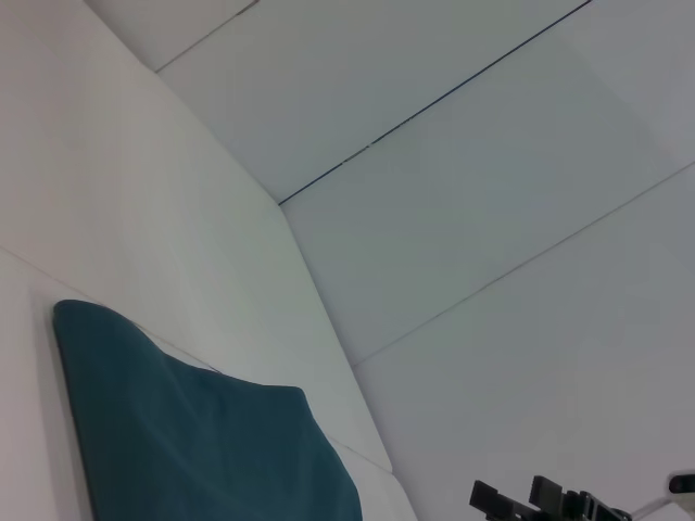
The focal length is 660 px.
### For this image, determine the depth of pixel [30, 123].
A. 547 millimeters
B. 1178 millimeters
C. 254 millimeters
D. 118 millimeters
A

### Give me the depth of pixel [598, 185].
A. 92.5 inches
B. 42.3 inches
B

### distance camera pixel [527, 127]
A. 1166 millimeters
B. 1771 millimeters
A

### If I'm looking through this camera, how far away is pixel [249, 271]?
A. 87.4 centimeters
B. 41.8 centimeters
A

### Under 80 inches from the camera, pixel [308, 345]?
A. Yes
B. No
A

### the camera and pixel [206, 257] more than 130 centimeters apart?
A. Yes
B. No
B

